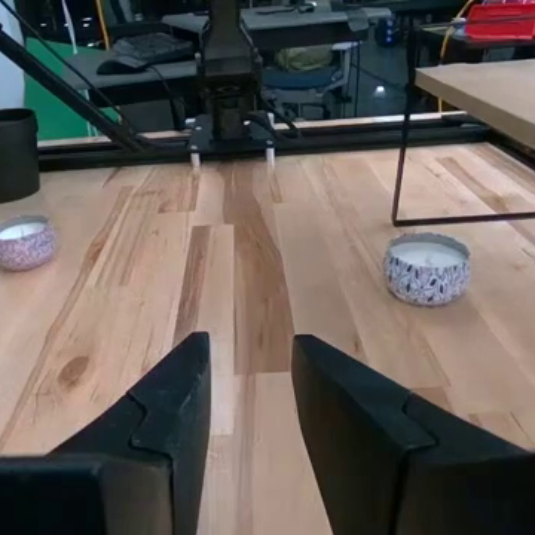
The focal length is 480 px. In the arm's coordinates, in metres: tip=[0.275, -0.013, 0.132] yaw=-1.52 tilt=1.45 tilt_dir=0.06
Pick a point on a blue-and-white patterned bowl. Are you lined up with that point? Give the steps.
Blue-and-white patterned bowl: at (428, 259)
Where the gripper would land, going straight down: below the image
Offset right in the image ≈ 0.142 m
Offset up in the image ≈ 0.238 m
Image right, in the arm's axes = (cos(yaw), sin(yaw)) = (cos(-1.52), sin(-1.52)) = (0.051, -0.999)
Image up, in the arm's axes = (-sin(yaw), cos(yaw)) = (0.999, 0.051)
Move = offset right × image right + offset up × image up = 0.142 × (0.051, -0.999) + 0.238 × (0.999, 0.051) = (0.245, -0.130) m
Target = tip + move = (0.275, -0.013) + (0.245, -0.130) = (0.520, -0.143) m
Distance to move = √(0.245² + (-0.130)²) = 0.277 m
Lined up (within 0.02 m)? 0.277 ≥ 0.02, so no
